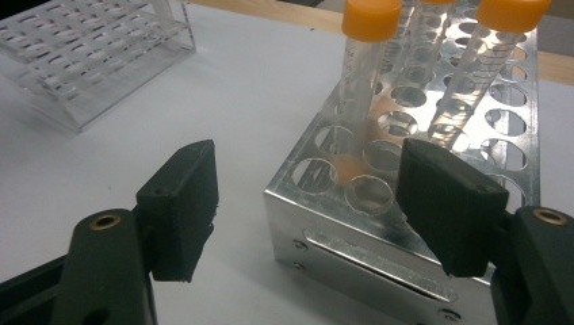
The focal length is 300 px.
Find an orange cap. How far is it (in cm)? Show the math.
Position in the image: (371, 16)
Edge pixels: (343, 20), (398, 20)
Apparent span = 398 - 343 = 55 px
Physical span ≈ 2.0 cm
Depth = focal length × physical span / apparent span = 300 × 2.0 / 55 = 10.9 cm
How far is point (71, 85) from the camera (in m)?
0.241
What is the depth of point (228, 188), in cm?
21.4
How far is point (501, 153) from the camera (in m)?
0.130
